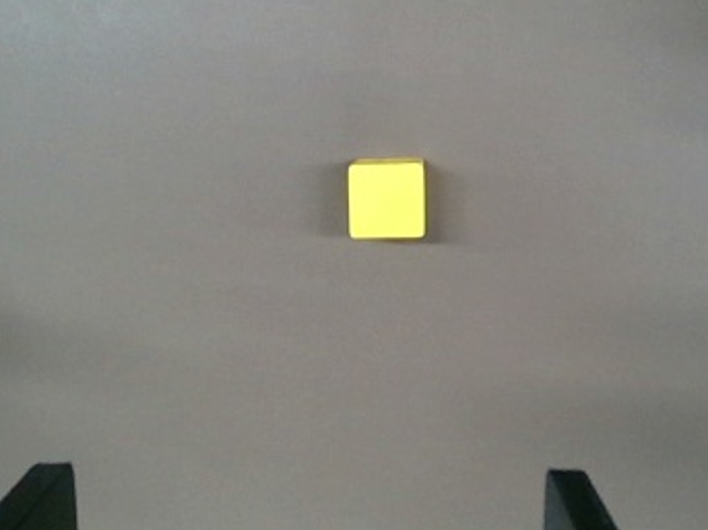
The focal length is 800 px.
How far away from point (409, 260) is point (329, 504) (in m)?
0.204

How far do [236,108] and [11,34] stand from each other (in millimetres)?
177

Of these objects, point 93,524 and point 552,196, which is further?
point 93,524

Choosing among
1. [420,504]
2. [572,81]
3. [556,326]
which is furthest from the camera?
[420,504]

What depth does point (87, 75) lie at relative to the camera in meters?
0.582

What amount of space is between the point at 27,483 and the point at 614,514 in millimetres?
556

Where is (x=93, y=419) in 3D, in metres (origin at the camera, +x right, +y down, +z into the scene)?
(-0.204, 0.120, 0.642)

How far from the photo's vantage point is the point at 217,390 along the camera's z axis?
626 millimetres

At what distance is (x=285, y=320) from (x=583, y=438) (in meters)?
0.239

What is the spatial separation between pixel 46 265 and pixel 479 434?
0.354 m

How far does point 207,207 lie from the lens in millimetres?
595

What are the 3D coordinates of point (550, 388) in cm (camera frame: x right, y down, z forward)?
(14.6, 9.1, 59.9)

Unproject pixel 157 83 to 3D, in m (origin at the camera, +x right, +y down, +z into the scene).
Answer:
(-0.143, -0.133, 0.578)

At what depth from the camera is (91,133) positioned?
0.591 m

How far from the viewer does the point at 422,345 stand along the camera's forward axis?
0.601m

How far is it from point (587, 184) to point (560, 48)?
9.8 cm

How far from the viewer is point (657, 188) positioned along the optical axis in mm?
559

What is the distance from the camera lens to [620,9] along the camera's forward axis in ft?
1.754

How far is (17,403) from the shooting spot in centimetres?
64.5

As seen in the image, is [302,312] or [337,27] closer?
[337,27]

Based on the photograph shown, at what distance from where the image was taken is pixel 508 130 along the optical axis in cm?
56.1

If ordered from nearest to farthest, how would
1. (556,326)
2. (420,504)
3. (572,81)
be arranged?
(572,81), (556,326), (420,504)
